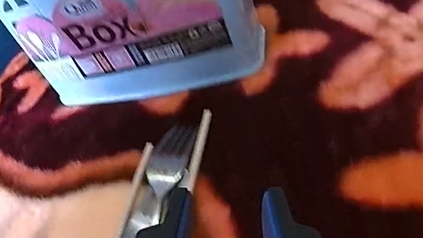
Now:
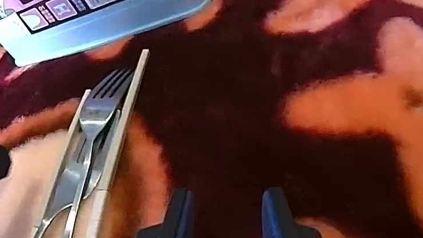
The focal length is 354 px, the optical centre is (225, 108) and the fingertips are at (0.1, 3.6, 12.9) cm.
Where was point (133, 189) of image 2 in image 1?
out of view
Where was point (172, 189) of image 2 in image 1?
out of view
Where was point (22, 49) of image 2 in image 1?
[71, 90]
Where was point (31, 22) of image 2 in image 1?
[85, 67]
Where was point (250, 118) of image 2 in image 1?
[310, 187]
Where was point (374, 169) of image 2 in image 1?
[414, 237]
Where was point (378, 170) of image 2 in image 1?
[417, 237]
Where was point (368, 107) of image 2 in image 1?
[410, 183]
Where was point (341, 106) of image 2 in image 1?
[388, 181]
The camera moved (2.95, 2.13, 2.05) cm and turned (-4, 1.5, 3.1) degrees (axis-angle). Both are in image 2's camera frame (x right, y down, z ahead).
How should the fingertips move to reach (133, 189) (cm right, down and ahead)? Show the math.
In image 1: out of view, so can't triangulate
Estimated depth ≈ 15.4 cm
Right of the camera ≈ -4.2 cm
Down from the camera ≈ 3.7 cm
Offset = (right, down, depth) − fingertips = (-4.2, 3.7, 15.4) − (0.1, 3.6, 12.9) = (-4.3, 0.1, 2.5) cm
Is that point where the fingertips would close? no
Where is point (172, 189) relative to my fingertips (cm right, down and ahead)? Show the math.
In image 1: out of view, so can't triangulate
Estimated depth ≈ 14.8 cm
Right of the camera = (x − centre x) × depth / focal length = (172 − 225) × 14.8 / 354 = -2.2 cm
Down from the camera = (y − centre y) × depth / focal length = (189 − 108) × 14.8 / 354 = 3.4 cm
Offset = (right, down, depth) − fingertips = (-2.2, 3.4, 14.8) − (0.1, 3.6, 12.9) = (-2.3, -0.2, 1.9) cm
Is that point where the fingertips would close? no
